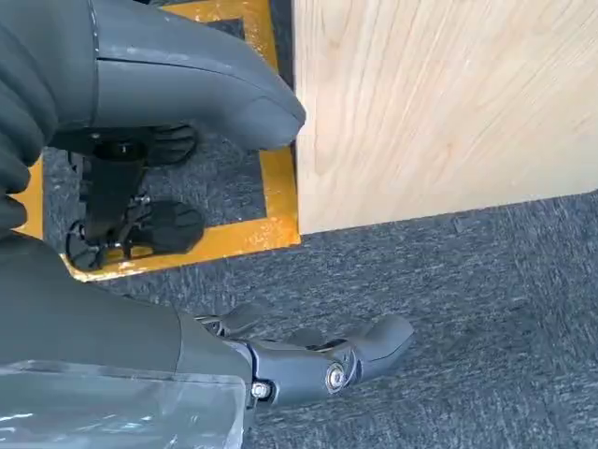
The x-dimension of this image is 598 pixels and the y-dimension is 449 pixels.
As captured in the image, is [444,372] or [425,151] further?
[444,372]

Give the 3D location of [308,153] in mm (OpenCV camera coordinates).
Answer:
(11, -80, 458)

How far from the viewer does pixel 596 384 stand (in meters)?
0.669

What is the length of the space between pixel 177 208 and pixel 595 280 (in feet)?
2.555

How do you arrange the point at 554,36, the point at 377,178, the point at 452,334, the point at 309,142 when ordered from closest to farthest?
1. the point at 554,36
2. the point at 309,142
3. the point at 377,178
4. the point at 452,334

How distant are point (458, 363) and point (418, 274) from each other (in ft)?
0.540

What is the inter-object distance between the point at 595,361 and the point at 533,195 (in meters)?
0.304

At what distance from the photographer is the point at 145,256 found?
2.442 ft

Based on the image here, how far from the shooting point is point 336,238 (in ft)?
2.462

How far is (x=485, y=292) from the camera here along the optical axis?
0.718 meters

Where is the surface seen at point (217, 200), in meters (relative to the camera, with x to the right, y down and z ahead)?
(-0.156, -0.045, 0.777)

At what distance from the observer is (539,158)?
56.8cm

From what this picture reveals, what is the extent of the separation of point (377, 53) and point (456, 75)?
8.9cm

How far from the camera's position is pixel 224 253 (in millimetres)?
749

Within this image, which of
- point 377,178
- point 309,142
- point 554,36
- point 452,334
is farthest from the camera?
point 452,334

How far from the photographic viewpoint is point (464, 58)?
336 millimetres

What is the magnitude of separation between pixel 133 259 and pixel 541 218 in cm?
76.9

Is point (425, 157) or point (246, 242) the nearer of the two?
point (425, 157)

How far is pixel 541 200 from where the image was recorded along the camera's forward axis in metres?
0.766

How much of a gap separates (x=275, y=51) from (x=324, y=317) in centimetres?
56.4

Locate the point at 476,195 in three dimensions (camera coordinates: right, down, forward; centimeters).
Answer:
(30.3, -4.8, 68.3)

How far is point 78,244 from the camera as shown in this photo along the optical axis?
2.436 feet

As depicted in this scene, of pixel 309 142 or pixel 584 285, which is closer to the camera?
pixel 309 142
